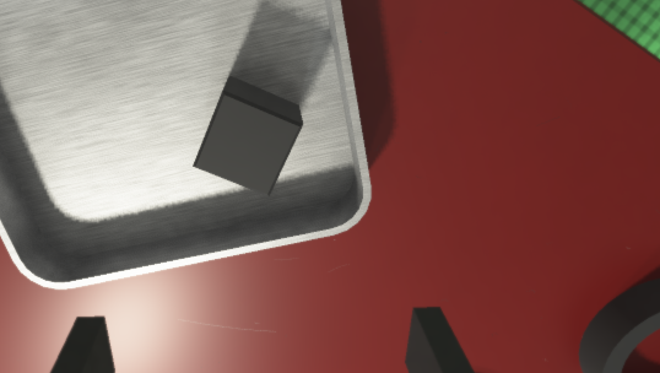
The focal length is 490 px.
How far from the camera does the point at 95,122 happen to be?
9.69 inches

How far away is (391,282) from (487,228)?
0.210ft

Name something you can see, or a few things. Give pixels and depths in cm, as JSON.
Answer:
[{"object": "cube", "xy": [249, 136], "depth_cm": 21.9}, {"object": "tray", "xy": [139, 93], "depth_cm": 24.3}]

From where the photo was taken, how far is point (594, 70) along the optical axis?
27.0 centimetres

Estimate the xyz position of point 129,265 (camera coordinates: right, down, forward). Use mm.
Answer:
(-108, 43, 255)

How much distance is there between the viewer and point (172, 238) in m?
0.276

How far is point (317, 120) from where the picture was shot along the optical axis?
260mm

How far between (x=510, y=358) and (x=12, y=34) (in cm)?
35.2

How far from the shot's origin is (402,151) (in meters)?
0.276

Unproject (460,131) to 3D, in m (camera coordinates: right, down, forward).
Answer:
(0.069, -0.029, 0.275)

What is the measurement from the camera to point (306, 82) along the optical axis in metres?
0.252

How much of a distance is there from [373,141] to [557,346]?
0.192 meters

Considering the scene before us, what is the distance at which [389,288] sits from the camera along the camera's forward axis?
310mm

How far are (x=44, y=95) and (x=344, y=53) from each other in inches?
6.04

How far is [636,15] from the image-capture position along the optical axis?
1016 mm
